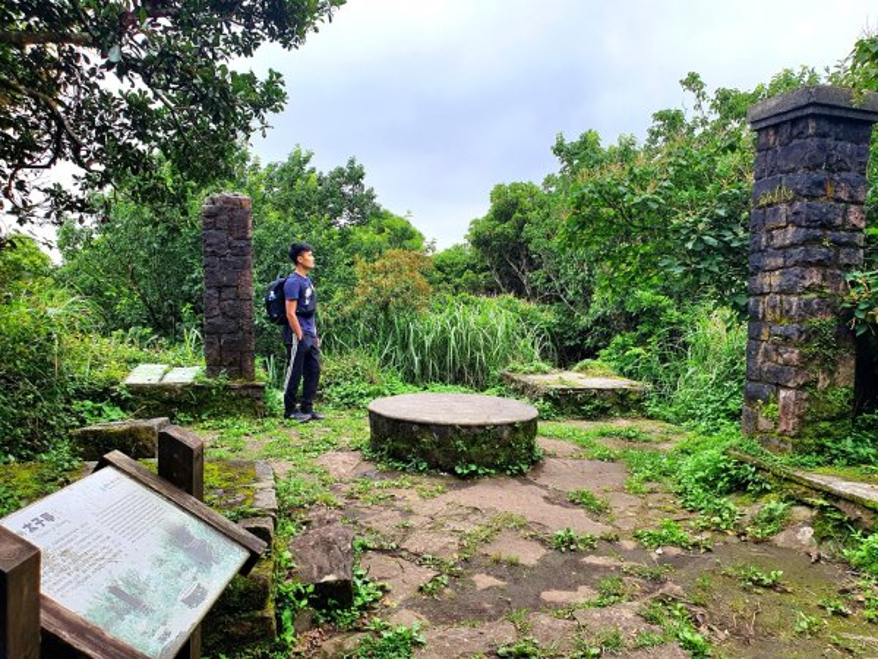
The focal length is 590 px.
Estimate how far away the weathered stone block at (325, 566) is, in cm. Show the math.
Edges: (322, 525), (322, 606)
Real size ≈ 37.4 cm
Size in the image = 606 − 525 = 81 px
Depth = focal length × real size / size in the image = 590 × 37.4 / 81 = 272.4 cm
